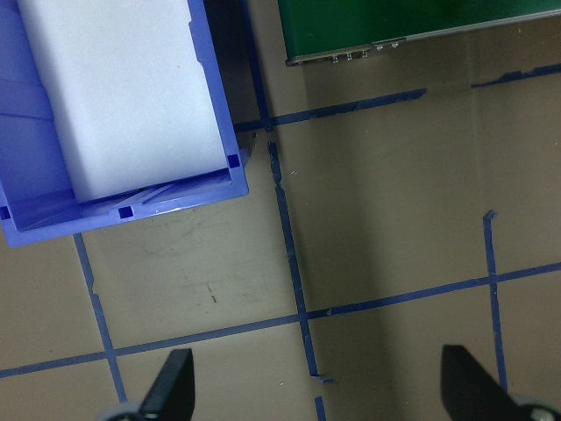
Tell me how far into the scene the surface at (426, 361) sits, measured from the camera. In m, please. Close to 0.523 m.
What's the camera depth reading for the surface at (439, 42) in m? About 0.442 m.
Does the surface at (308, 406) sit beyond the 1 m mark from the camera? No
